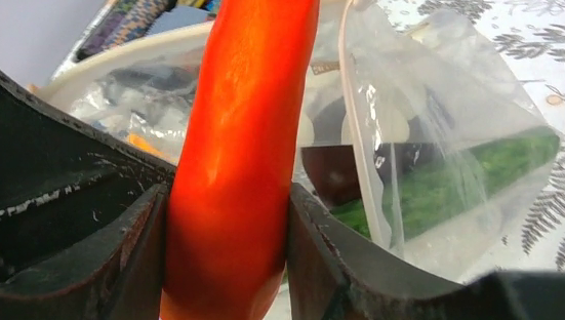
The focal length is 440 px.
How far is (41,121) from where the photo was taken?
13.3cm

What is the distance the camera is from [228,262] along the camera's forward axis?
0.120 metres

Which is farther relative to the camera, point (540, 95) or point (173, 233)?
point (540, 95)

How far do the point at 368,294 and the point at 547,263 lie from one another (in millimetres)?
269

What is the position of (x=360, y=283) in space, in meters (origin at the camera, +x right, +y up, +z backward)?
(0.012, -0.019, -0.070)

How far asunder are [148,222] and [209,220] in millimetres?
16

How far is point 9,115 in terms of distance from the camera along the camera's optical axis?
0.419ft

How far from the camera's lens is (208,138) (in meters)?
0.116

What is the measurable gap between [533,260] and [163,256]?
9.74 inches

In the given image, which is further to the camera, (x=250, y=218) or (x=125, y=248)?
(x=250, y=218)

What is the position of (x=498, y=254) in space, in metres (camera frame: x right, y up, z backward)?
(0.134, -0.059, -0.298)

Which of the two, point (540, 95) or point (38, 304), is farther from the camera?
point (540, 95)

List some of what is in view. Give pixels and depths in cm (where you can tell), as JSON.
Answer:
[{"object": "bag", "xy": [425, 166]}, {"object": "orange carrot", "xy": [250, 94], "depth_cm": 11.1}]

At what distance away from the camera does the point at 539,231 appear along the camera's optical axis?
29.6cm

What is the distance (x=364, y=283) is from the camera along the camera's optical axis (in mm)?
70

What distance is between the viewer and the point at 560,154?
0.315 meters

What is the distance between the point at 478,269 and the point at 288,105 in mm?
232

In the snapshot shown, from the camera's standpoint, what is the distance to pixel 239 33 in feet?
0.352
